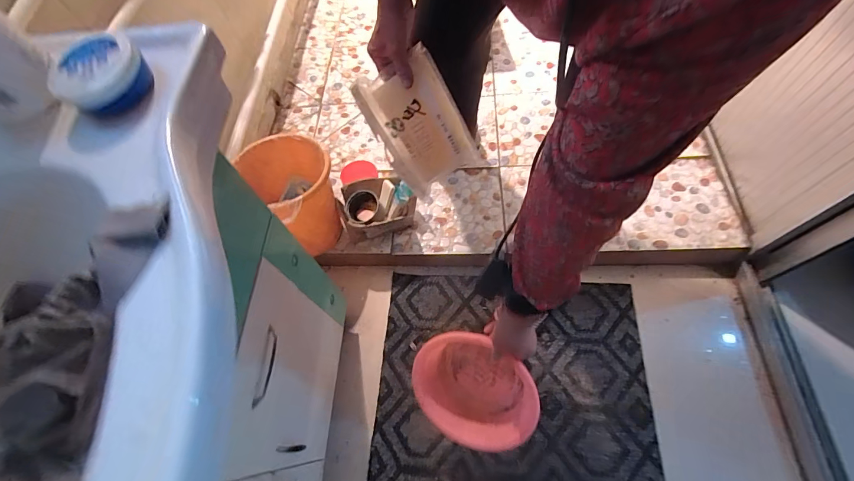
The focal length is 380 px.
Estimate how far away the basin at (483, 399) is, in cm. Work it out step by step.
Edge pixels: (413, 389), (538, 390)
Actual span: about 24.7 cm
Span in pixels = sqrt((538 - 413)^2 + (390 - 389)^2) = 125 px
Distance from the camera = focal length * actual span / span in pixels = 380 * 24.7 / 125 = 75.1 cm
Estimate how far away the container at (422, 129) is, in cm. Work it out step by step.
Edge pixels: (357, 79), (425, 196)
Actual span: about 23.9 cm
Span in pixels = sqrt((425 - 357)^2 + (196 - 79)^2) = 135 px
Distance from the camera = focal length * actual span / span in pixels = 380 * 23.9 / 135 = 67.3 cm
